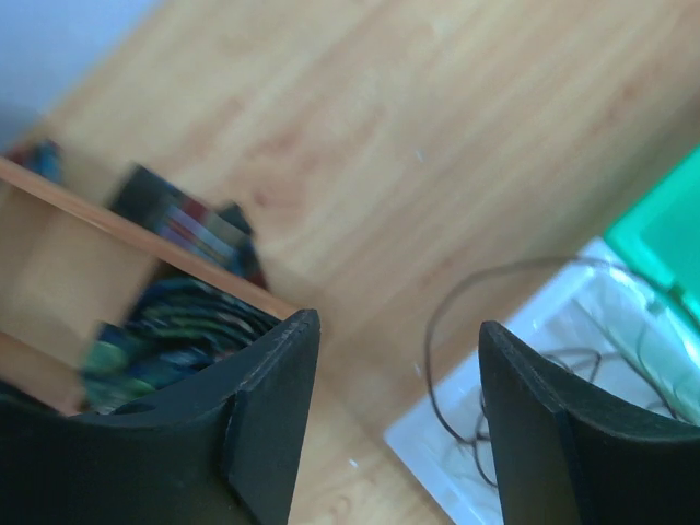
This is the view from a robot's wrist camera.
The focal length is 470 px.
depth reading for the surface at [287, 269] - 29 cm
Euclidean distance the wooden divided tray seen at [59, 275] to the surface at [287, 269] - 13 cm
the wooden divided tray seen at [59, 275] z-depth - 29 cm
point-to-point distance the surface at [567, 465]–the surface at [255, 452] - 5 cm
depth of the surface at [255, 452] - 9 cm
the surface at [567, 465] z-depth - 7 cm
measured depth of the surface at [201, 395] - 8 cm
